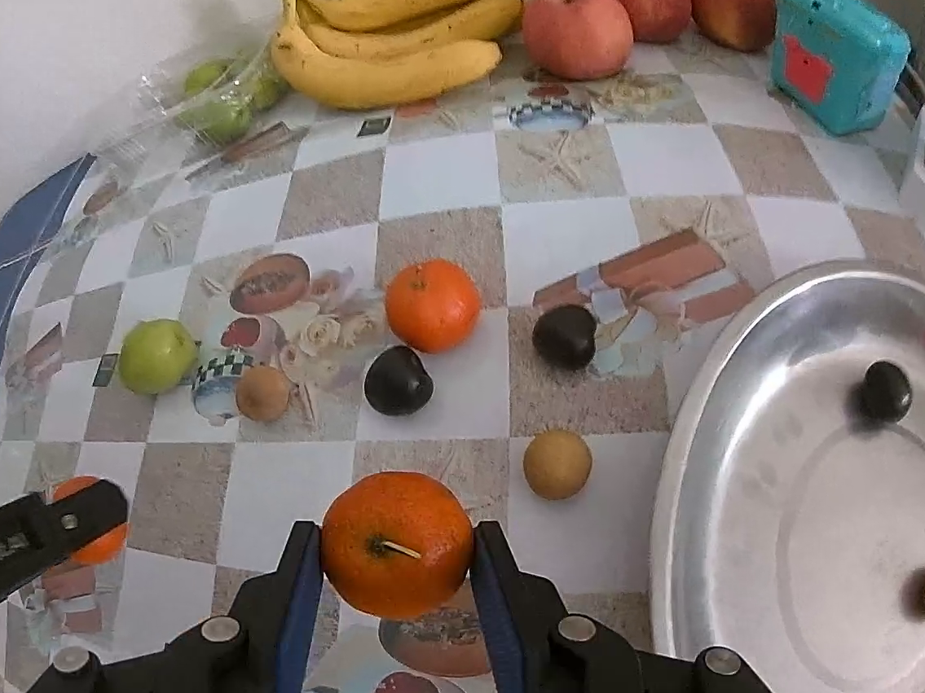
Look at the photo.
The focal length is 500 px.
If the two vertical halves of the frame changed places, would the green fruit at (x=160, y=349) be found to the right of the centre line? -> Yes.
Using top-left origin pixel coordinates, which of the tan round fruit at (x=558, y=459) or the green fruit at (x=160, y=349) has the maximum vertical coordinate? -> The tan round fruit.
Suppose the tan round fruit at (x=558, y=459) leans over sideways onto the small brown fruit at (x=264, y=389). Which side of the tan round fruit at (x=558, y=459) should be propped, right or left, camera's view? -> Left.
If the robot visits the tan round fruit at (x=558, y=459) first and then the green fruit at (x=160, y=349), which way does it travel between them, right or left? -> Left.
